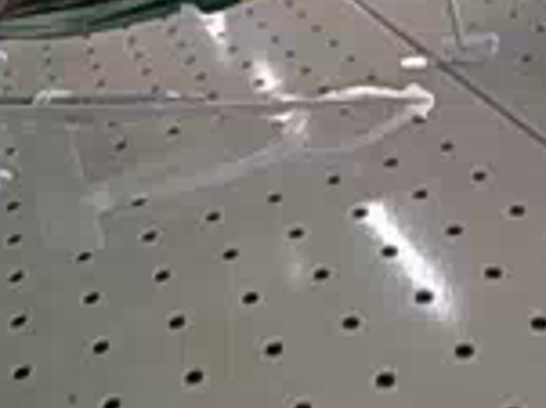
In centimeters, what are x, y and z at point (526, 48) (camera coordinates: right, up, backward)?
(14.5, 8.9, -44.3)

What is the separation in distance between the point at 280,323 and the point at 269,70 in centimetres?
21.6

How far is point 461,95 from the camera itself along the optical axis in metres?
0.411

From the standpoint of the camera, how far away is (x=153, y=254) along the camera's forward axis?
33.7cm

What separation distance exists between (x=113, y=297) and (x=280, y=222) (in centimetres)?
7.7

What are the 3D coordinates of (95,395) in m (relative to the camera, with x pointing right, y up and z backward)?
(-0.061, -0.065, -0.277)

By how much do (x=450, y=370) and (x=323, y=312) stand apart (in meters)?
0.052

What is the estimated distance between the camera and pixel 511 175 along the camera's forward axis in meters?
0.347

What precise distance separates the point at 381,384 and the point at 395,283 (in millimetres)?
45

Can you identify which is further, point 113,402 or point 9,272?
point 9,272

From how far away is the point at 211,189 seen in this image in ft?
1.216

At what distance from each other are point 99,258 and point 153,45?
0.229 meters

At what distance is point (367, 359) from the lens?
0.897 ft

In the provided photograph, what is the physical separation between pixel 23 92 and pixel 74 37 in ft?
0.240

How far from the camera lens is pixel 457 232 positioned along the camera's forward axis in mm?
324

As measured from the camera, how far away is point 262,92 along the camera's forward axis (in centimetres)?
44.7

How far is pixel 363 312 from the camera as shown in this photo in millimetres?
292

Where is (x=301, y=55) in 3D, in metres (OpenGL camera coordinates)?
(0.018, 0.092, -0.479)

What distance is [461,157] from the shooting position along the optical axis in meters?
0.365
